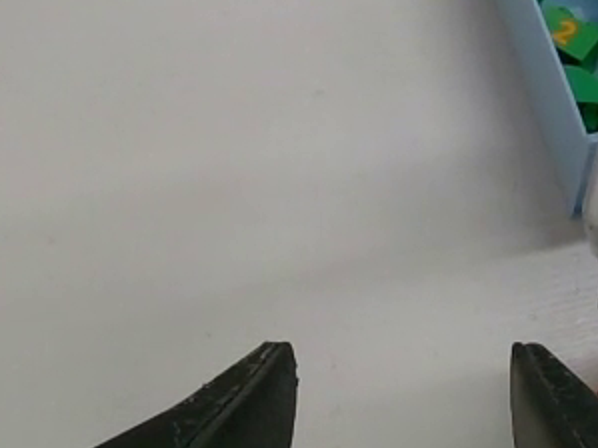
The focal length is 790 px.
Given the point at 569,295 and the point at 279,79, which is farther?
the point at 279,79

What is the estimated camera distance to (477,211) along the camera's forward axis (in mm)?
375

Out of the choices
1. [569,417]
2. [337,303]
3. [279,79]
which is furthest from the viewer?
[279,79]

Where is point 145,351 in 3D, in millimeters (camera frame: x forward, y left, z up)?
(382, 71, -60)

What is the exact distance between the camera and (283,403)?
143 millimetres

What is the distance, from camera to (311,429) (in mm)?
349

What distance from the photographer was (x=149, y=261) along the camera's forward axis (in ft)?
1.317

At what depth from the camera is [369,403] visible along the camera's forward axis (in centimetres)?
34.8

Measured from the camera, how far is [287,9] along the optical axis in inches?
17.66

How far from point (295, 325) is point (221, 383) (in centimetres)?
25.0

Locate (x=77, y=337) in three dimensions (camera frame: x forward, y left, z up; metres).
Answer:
(0.392, 0.105, -0.055)

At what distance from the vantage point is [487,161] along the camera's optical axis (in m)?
0.386

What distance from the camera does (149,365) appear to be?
37.8 cm

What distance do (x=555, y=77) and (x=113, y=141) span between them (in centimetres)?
23.3

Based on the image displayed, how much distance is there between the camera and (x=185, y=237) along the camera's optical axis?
0.403m

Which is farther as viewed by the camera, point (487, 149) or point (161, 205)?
point (161, 205)

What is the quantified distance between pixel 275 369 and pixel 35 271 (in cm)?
30.3

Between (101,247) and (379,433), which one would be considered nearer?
(379,433)

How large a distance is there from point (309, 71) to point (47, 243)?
0.160m

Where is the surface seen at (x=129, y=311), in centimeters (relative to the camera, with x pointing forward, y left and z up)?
(39.2, 8.0, -4.2)

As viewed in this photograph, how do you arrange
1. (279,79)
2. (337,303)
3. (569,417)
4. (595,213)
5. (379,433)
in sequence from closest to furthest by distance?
(569,417) → (595,213) → (379,433) → (337,303) → (279,79)

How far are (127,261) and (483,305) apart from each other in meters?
0.176

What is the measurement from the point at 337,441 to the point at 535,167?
0.164 m
